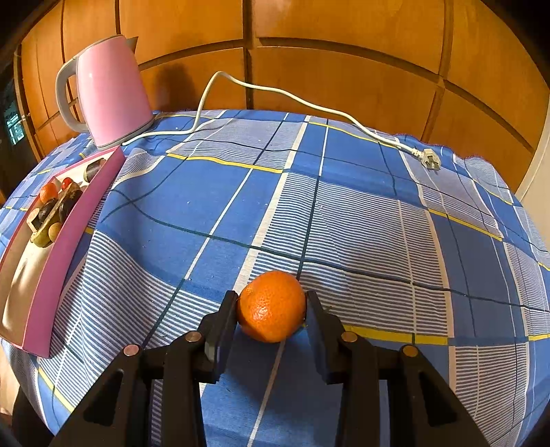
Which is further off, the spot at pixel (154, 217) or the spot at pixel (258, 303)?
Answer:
spot at pixel (154, 217)
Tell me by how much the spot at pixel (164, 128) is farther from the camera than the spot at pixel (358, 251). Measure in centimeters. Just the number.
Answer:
16.4
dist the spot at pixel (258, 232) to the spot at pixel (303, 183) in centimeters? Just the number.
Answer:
8.2
